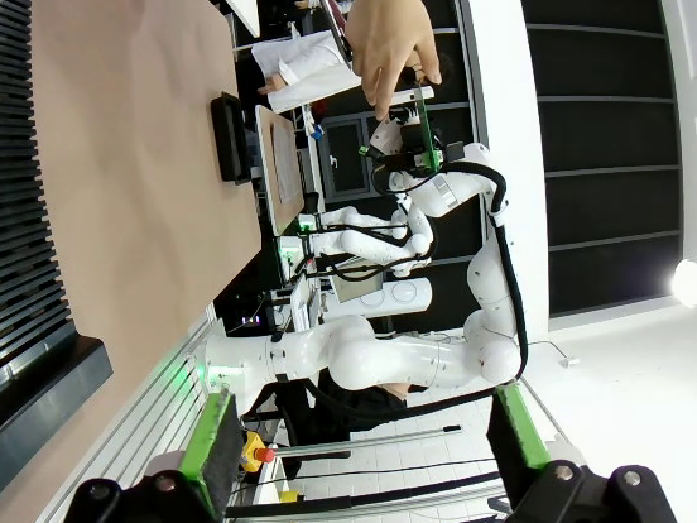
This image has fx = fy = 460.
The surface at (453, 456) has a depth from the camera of 357 cm.
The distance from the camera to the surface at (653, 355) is 404 cm.
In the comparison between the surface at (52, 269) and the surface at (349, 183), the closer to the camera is the surface at (52, 269).
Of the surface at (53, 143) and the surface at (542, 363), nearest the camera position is the surface at (53, 143).
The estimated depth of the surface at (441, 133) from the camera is 482 cm.
